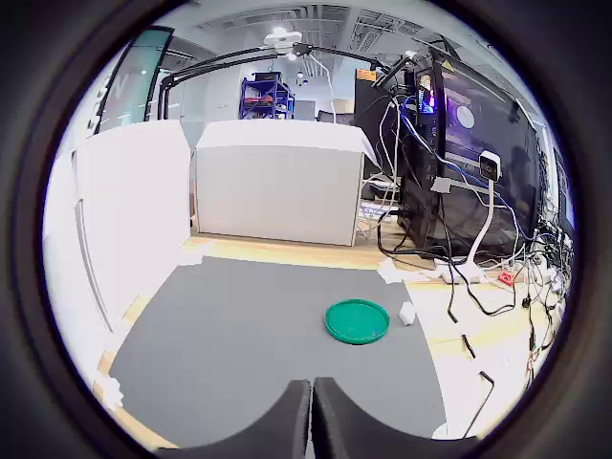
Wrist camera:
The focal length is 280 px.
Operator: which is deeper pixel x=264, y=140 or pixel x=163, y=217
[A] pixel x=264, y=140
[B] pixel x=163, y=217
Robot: A
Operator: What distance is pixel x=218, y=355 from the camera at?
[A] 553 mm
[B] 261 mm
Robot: B
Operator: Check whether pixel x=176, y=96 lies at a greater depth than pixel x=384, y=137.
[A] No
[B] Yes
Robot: B
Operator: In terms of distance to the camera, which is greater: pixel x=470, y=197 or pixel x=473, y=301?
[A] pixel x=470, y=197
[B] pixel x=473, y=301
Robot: A
